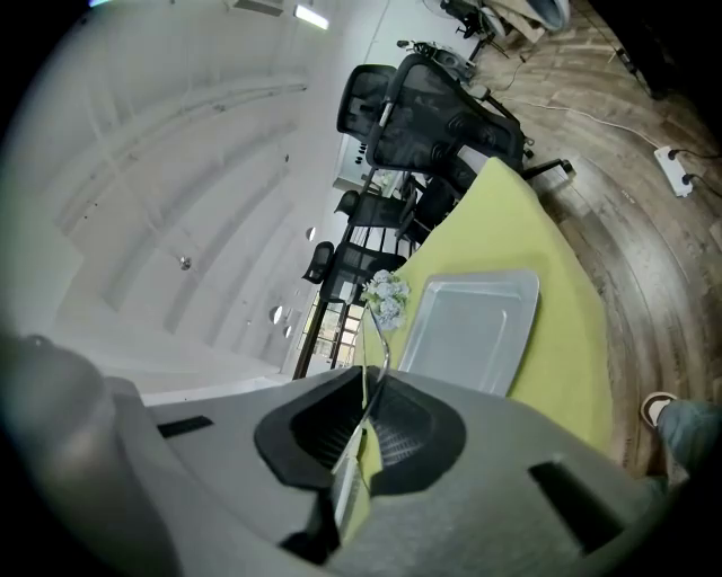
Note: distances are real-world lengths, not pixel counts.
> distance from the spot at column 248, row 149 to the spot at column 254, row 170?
54 cm.
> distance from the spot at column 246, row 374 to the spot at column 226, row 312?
160 cm.
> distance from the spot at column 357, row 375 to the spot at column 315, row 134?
630 cm.
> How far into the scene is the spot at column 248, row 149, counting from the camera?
253 cm.
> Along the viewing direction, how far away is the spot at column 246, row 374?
310 cm.
